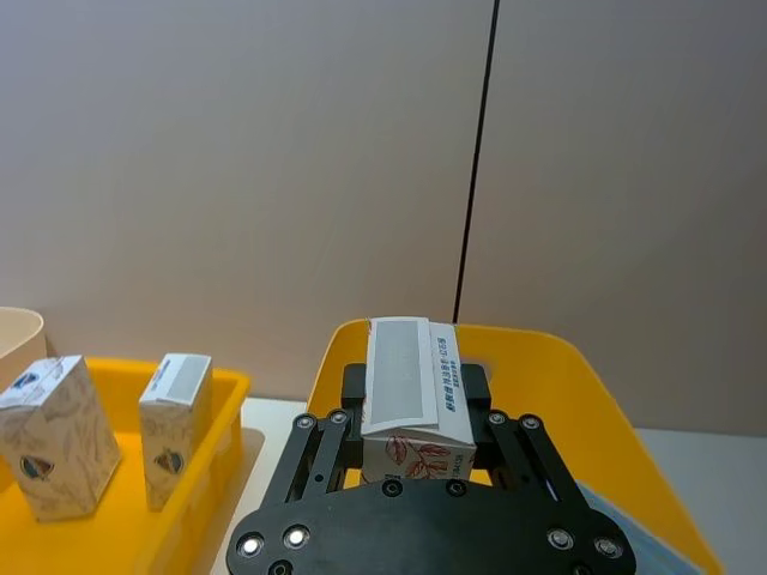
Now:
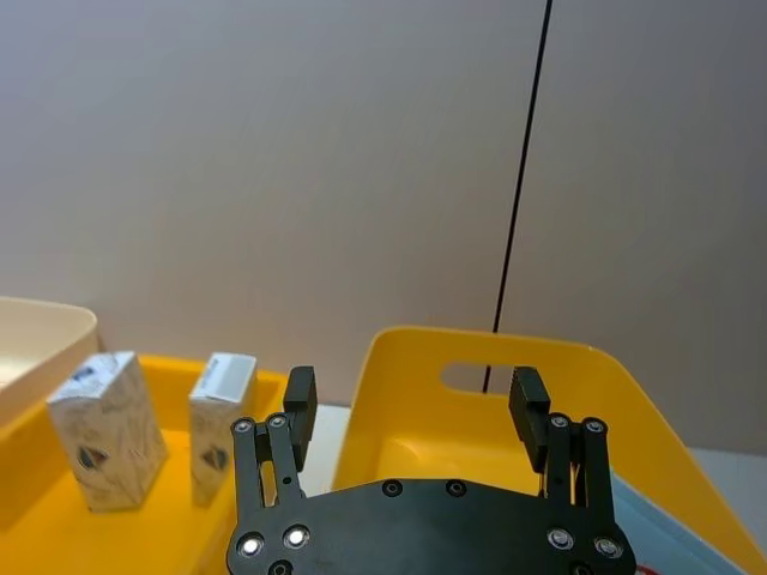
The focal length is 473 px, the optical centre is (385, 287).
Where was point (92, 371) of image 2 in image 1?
[35, 378]
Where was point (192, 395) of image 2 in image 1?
[143, 398]
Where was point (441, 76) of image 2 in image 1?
[393, 64]
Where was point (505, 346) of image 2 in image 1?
[465, 336]
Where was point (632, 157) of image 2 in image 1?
[584, 145]
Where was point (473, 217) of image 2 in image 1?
[430, 207]
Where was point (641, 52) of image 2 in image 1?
[591, 40]
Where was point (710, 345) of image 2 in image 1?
[662, 328]
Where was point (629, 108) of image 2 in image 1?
[580, 96]
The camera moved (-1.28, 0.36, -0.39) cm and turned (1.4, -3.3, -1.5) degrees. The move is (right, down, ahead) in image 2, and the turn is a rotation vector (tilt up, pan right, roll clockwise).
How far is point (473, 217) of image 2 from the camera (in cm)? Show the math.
Match in image 1: (430, 207)
Lens distortion: small
With the camera's turn undone = (430, 207) rotated by (-1.4, 3.3, 1.5) degrees = (459, 220)
Disparity in x = 459 - 473 = -14 px
Pixels from centre = 459 - 385 = 74 px
Depth = (focal length × move right - pixels from centre × move ahead) / disparity = (473 × (-1.28) - 74 × (-0.39)) / (-14) = (-605.44 - (-28.86)) / (-14) = -576.58 / (-14) = 41.2 cm
